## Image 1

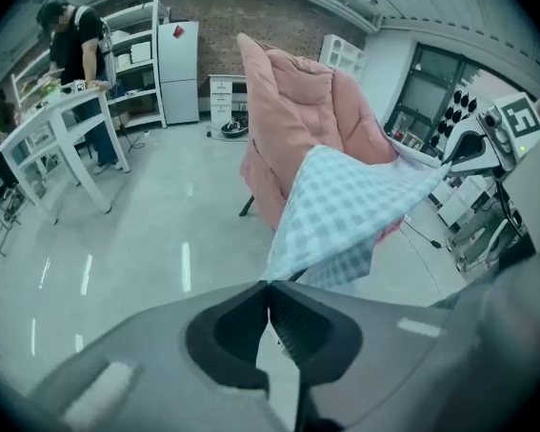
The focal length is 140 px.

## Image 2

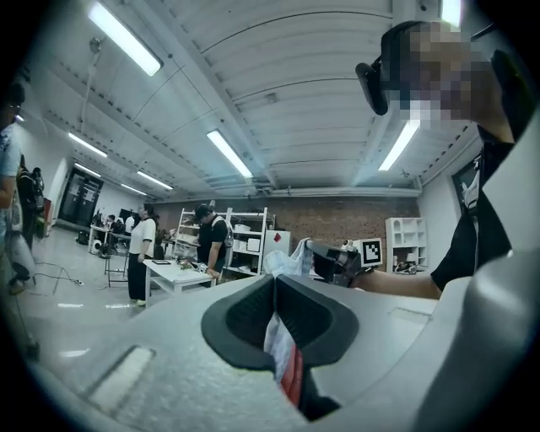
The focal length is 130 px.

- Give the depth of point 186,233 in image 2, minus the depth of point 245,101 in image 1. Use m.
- 1.40 m
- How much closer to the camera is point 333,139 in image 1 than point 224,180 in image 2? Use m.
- 2.68 m
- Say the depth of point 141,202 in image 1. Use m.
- 0.81 m
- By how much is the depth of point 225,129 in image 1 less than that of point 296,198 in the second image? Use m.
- 1.79 m
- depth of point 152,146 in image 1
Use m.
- 1.32 m
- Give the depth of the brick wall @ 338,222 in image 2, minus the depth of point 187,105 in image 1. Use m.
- 1.26 m
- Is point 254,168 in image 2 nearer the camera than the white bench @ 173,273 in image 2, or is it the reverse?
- The white bench @ 173,273 in image 2
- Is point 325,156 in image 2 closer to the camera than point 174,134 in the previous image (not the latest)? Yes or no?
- No
